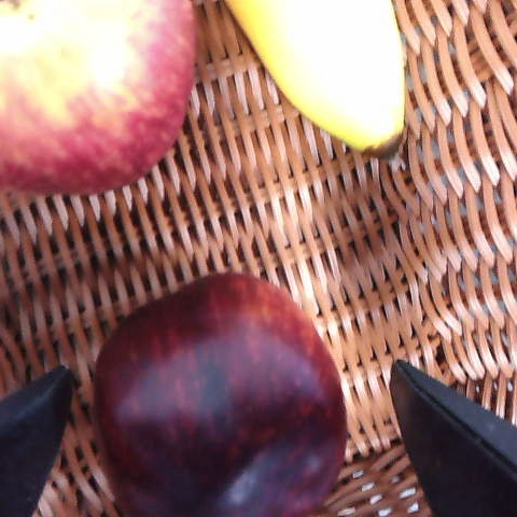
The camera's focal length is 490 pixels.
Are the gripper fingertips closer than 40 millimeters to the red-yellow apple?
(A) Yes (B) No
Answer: B
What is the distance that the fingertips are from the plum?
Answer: 26 millimeters.
